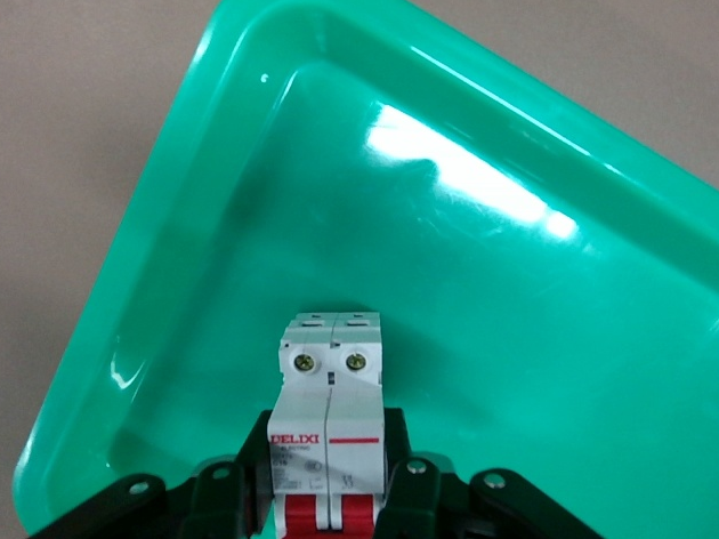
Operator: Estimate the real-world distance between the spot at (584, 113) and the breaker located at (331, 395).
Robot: 12.6 centimeters
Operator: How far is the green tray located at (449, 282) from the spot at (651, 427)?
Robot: 11.3 centimeters
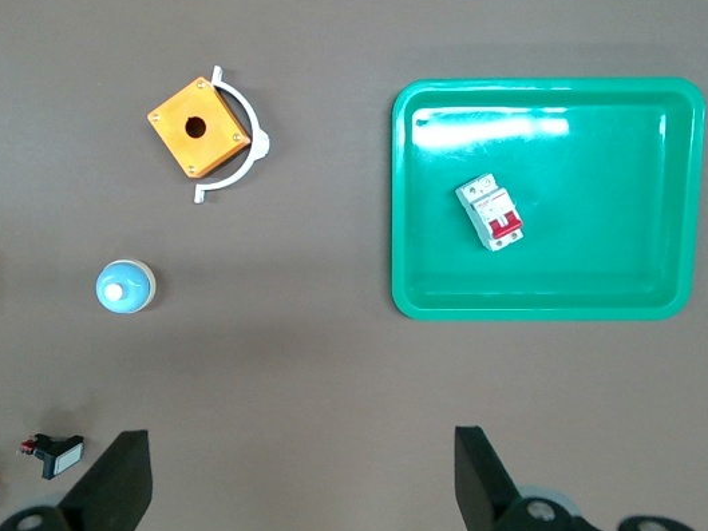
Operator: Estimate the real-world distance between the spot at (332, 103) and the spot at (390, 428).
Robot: 39.2 centimeters
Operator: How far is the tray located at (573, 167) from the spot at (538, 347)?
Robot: 21.2 centimeters
